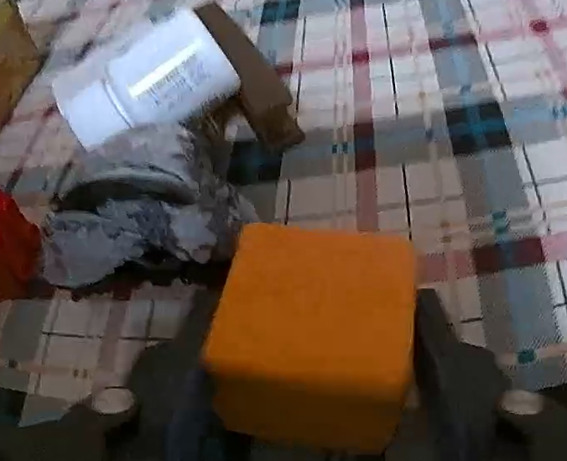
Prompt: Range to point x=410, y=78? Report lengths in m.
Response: Its depth is about 0.196 m.

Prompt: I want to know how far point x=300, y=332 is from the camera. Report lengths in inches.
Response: Looks like 3.9 in.

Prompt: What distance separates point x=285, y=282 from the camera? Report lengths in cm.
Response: It's about 10.7 cm away.

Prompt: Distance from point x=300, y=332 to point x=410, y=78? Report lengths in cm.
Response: Best guess: 13.5 cm.

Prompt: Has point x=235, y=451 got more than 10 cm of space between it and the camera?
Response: yep

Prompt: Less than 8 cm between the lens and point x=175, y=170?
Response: nope

